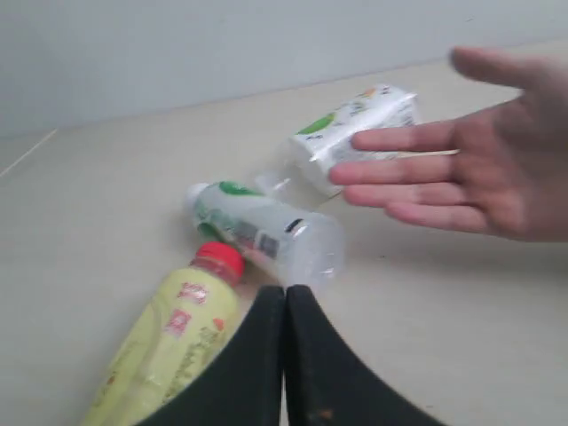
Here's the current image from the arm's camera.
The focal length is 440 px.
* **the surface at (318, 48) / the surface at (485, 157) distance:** 17 inches
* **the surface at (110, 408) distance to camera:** 10 inches
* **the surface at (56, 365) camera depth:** 16 inches
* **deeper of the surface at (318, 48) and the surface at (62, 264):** The surface at (318, 48)
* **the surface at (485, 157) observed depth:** 10 inches
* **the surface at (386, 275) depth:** 13 inches
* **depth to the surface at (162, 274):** 17 inches
